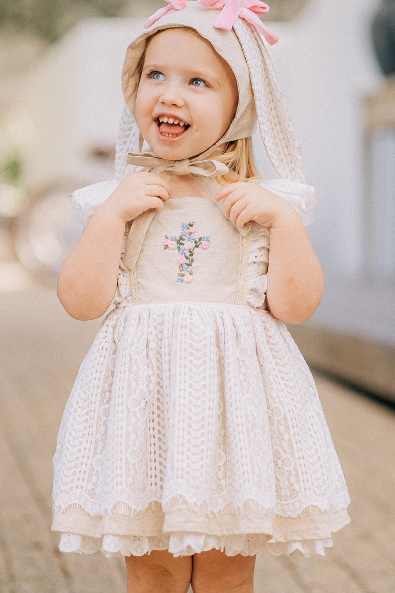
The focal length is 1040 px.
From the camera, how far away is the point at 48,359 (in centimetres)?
547

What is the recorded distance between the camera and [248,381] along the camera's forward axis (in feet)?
5.09

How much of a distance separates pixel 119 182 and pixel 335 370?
3.27 metres

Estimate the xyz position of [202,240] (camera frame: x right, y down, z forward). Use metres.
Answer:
(0.01, -0.09, 1.62)

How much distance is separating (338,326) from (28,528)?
2.22 m

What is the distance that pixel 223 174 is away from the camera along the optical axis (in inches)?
64.8

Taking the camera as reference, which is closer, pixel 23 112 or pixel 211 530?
pixel 211 530

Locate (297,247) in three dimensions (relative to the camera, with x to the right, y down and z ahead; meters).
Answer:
(0.15, -0.08, 1.61)

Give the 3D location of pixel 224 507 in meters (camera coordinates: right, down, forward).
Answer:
(0.04, 0.31, 1.51)

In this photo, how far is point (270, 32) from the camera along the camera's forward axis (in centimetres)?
174

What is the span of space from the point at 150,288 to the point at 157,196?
0.14 metres

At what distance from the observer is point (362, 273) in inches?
293

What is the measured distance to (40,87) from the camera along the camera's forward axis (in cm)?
1581

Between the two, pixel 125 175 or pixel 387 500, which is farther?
pixel 387 500

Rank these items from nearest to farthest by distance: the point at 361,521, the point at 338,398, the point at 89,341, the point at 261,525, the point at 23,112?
the point at 261,525 < the point at 361,521 < the point at 338,398 < the point at 89,341 < the point at 23,112

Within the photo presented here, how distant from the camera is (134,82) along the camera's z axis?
170cm

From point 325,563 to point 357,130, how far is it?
663 cm

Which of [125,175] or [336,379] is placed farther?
[336,379]

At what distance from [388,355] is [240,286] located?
2582 millimetres

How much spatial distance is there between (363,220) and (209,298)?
5931 millimetres

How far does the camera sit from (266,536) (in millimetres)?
1534

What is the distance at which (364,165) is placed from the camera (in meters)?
7.24

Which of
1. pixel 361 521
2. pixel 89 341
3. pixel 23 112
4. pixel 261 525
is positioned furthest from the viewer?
pixel 23 112
